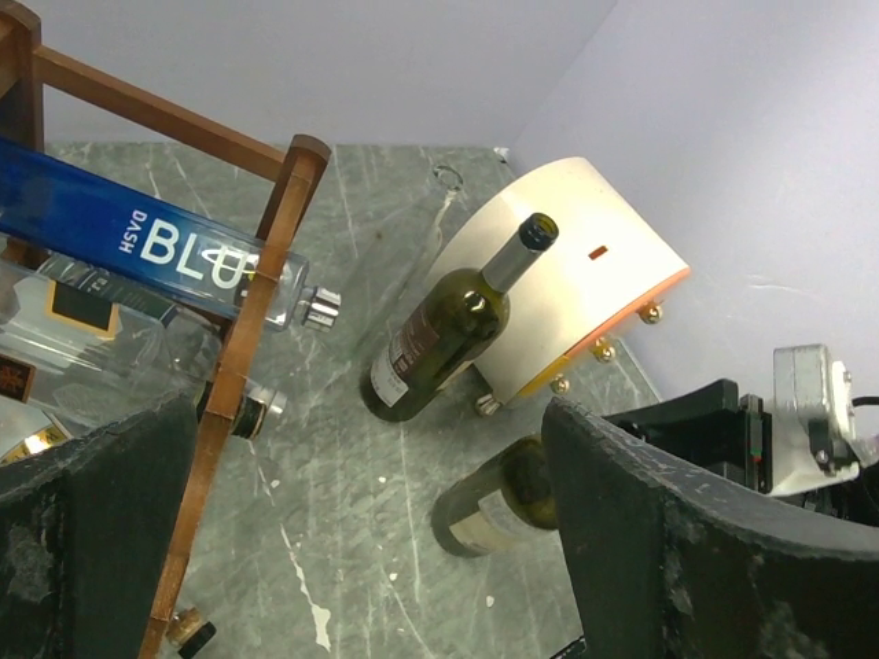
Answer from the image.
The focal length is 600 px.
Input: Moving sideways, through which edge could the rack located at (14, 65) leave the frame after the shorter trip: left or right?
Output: left
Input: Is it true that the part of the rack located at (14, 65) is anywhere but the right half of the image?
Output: yes
